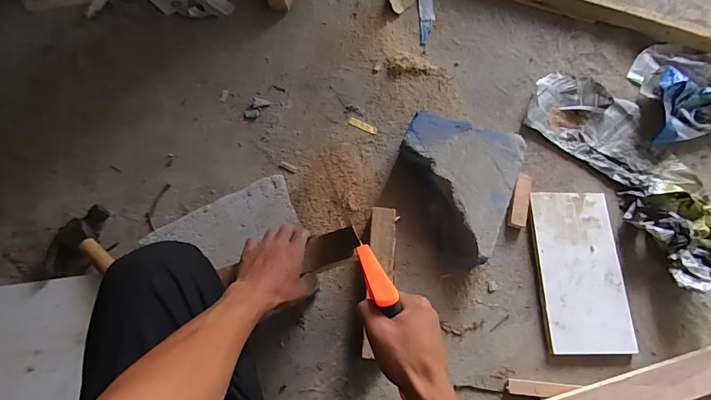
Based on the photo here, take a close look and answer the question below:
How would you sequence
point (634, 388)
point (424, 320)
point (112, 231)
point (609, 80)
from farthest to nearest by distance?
1. point (609, 80)
2. point (112, 231)
3. point (634, 388)
4. point (424, 320)

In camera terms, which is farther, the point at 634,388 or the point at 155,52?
the point at 155,52

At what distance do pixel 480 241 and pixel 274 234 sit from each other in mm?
319

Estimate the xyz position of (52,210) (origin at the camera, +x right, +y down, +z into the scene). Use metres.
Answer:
(-0.535, 0.018, 0.695)

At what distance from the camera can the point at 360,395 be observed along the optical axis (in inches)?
24.18

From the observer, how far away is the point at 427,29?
2.743ft

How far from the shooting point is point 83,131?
2.447 feet

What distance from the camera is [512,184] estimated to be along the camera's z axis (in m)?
0.648

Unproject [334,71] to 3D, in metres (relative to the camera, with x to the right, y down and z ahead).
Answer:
(-0.042, -0.263, 0.801)

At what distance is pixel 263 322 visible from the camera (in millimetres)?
632

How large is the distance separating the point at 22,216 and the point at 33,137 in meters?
0.159

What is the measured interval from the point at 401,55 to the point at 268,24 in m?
0.291

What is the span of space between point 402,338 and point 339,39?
0.669 metres

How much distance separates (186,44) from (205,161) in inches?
10.53

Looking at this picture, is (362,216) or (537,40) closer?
(362,216)

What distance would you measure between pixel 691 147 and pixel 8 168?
1.287 meters

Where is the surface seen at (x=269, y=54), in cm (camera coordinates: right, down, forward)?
(-17.8, -30.0, 80.9)

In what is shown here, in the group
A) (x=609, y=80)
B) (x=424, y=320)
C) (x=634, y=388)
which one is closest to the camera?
(x=424, y=320)

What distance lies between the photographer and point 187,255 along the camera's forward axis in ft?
1.493

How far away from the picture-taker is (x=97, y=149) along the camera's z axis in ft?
2.422

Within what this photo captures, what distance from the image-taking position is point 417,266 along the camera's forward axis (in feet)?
2.243

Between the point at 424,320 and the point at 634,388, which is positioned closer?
the point at 424,320

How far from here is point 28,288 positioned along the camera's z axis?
0.632 metres
